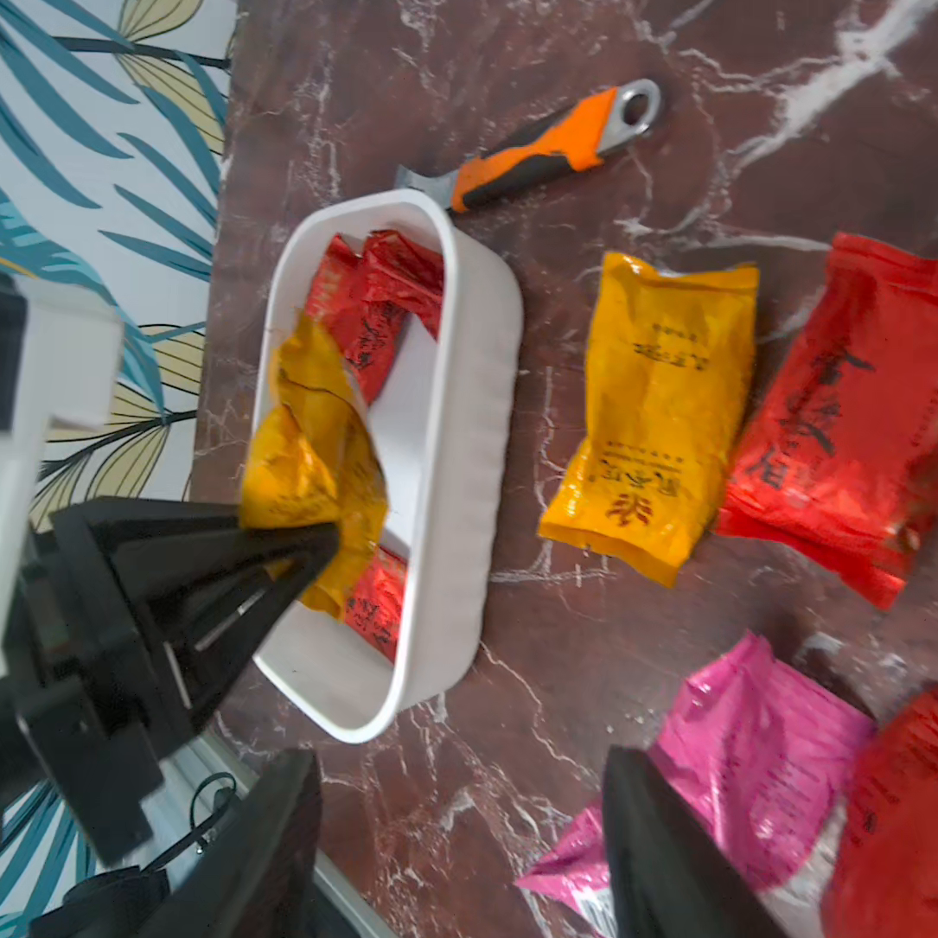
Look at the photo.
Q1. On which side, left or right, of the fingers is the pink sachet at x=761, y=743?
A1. right

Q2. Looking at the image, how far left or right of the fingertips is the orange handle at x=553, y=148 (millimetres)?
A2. right by 44 mm

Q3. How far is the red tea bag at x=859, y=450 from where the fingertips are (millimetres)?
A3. 145 mm

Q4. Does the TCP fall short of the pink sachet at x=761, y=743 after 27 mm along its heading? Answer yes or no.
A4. yes

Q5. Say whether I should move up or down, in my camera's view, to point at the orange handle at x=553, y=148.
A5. up

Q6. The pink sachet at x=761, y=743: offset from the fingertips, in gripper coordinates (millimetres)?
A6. right by 94 mm, down by 71 mm, forward by 62 mm

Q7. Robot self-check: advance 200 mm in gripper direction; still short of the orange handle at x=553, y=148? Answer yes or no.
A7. yes

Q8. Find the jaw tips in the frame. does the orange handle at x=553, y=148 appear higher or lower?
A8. higher

